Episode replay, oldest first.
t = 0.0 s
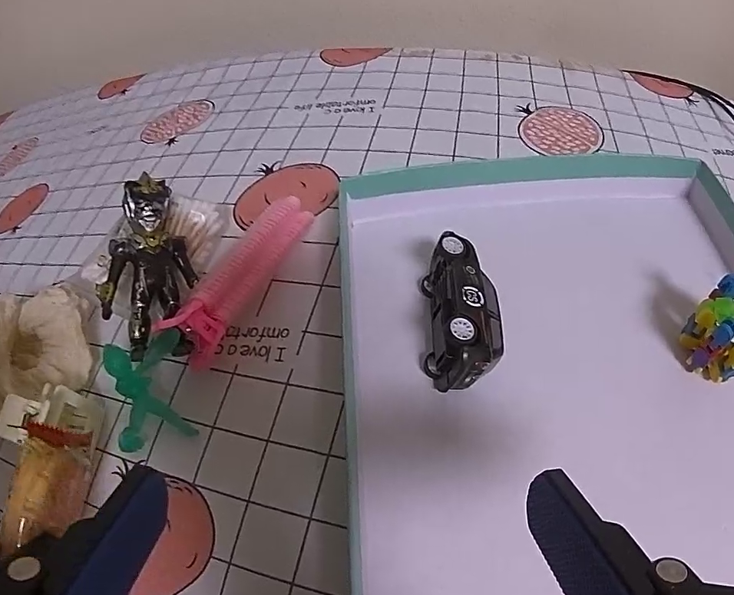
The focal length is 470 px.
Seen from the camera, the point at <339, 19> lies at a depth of 0.423 metres.
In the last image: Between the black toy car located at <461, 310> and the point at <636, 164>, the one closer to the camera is the black toy car located at <461, 310>.
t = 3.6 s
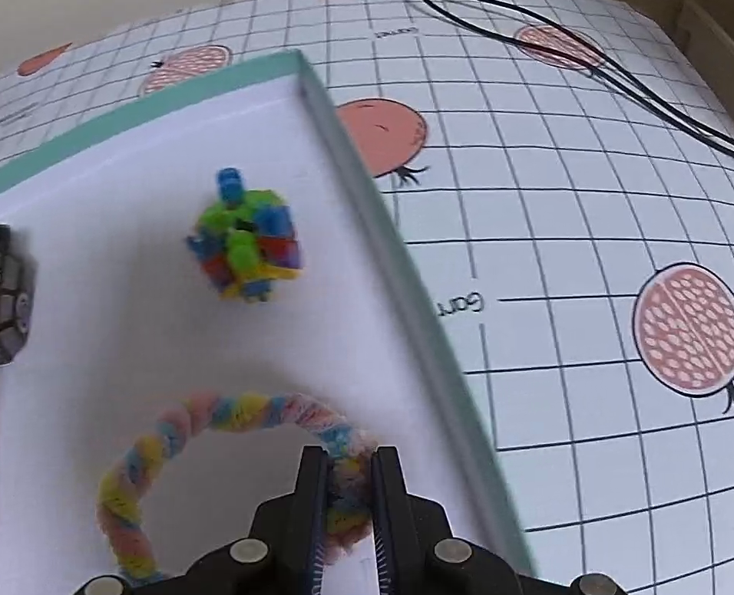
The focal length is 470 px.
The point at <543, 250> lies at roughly 0.193 metres from the camera.
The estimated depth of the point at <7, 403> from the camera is 0.166 metres.
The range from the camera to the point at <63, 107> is 0.282 metres.
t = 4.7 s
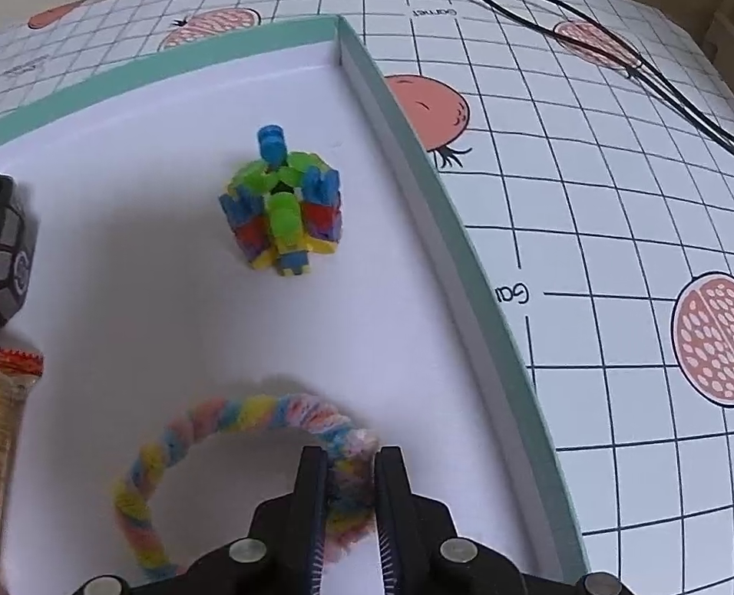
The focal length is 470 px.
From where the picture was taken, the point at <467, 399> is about 0.149 metres away.
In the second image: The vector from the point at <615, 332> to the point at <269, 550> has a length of 0.157 metres.
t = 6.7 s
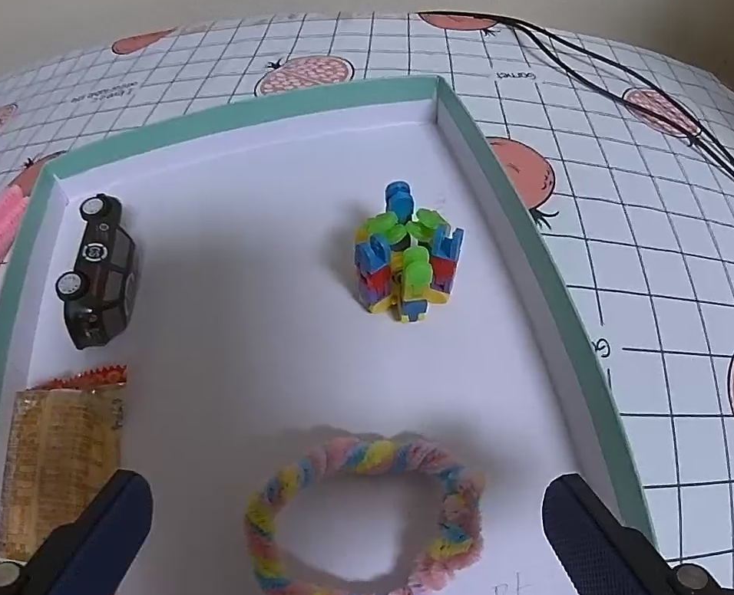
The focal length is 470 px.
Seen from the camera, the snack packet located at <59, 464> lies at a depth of 0.130 metres.
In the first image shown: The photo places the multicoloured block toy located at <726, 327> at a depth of 0.157 metres.
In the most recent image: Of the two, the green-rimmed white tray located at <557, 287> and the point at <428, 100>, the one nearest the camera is the green-rimmed white tray located at <557, 287>.
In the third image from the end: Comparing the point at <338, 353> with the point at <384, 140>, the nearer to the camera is the point at <338, 353>.
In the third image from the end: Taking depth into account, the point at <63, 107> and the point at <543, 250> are 0.339 metres apart.
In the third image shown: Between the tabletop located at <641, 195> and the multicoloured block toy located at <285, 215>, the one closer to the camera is the multicoloured block toy.
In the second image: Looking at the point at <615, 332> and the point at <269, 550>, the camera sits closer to the point at <269, 550>.
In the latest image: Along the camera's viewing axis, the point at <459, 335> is 0.180 metres out.
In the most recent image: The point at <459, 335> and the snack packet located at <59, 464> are 0.156 metres apart.
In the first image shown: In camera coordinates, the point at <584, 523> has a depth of 0.081 metres.
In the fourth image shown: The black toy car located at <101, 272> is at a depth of 0.170 metres.
